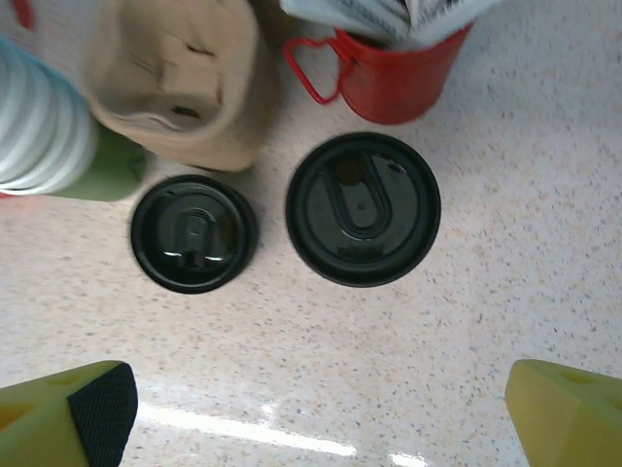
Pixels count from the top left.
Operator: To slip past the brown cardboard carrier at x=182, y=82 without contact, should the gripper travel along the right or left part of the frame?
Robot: right
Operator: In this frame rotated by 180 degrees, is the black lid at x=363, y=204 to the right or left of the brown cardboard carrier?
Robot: left
